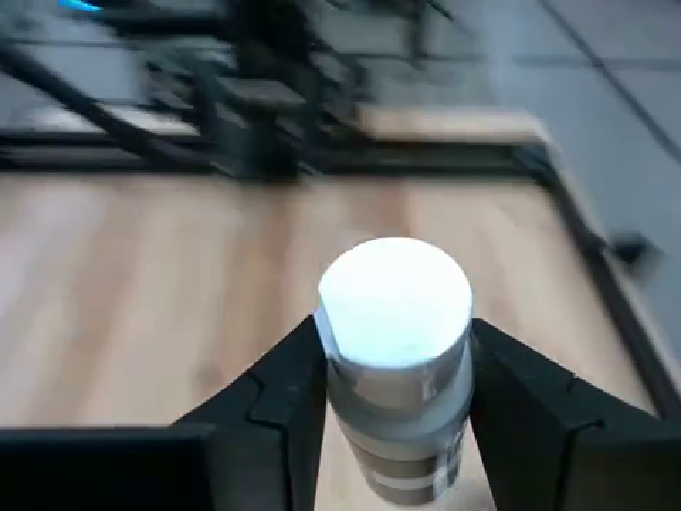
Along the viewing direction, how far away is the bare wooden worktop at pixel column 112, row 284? The camera is 0.49 m from the bare wooden worktop at pixel column 112, row 284.
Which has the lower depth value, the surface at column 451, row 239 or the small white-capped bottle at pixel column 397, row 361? The small white-capped bottle at pixel column 397, row 361 is nearer.
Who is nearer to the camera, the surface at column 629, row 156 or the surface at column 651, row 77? The surface at column 629, row 156 is the nearer one.
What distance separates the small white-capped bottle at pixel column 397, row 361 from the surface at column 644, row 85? approx 3.37 m
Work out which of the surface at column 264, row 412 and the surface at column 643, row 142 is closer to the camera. The surface at column 264, row 412 is the nearer one.
